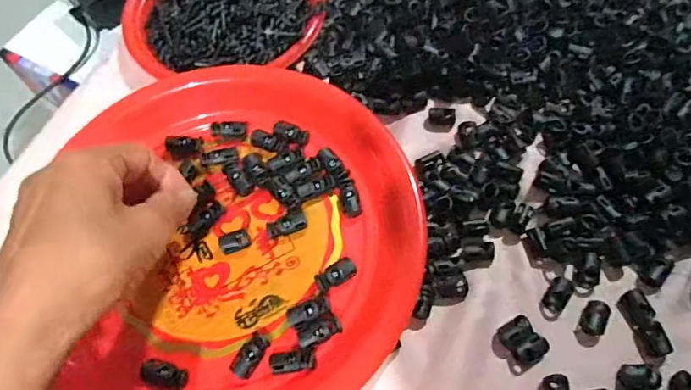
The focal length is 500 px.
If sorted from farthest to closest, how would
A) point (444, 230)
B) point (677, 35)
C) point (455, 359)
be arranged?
1. point (677, 35)
2. point (444, 230)
3. point (455, 359)

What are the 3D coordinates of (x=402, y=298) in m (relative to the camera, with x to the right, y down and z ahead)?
(0.035, 0.063, 0.305)

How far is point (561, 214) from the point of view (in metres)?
0.327

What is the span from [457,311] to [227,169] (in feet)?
0.603

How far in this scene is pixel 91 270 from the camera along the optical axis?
0.211 m

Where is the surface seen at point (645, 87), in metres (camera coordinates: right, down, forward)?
(0.210, -0.075, 0.349)

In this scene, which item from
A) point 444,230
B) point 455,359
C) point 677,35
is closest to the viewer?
point 455,359

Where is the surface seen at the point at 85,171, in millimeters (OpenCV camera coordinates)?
(-122, -11, 234)

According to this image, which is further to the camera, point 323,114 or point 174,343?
point 323,114

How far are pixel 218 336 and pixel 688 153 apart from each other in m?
0.325

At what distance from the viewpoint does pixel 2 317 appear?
194mm

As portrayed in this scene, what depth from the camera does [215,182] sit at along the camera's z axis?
353mm

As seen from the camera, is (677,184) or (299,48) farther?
(299,48)

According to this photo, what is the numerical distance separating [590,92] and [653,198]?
92 millimetres

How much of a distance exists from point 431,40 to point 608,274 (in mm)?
203

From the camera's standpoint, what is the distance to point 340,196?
1.134 feet

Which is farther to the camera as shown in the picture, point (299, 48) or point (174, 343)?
point (299, 48)

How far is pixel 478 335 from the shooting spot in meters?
0.305

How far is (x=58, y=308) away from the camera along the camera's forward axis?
0.655 feet

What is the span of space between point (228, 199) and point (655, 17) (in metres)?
0.344

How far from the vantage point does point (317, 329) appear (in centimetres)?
30.3

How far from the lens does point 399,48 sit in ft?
1.215

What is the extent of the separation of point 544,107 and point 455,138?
73mm
